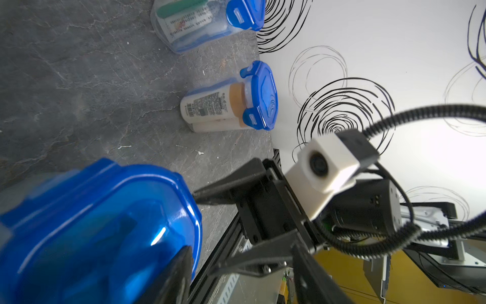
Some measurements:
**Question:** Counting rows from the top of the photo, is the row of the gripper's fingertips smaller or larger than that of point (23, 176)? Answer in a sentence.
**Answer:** The row number is larger for the gripper's fingertips.

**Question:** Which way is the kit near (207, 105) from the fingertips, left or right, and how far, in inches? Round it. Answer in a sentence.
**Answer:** I need to move sideways to line up with the kit near (207, 105), and the move is 2 inches to the left.

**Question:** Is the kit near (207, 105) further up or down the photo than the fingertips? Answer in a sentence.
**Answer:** The kit near (207, 105) is further up in the photo.

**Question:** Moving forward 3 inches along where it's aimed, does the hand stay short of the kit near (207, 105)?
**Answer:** yes

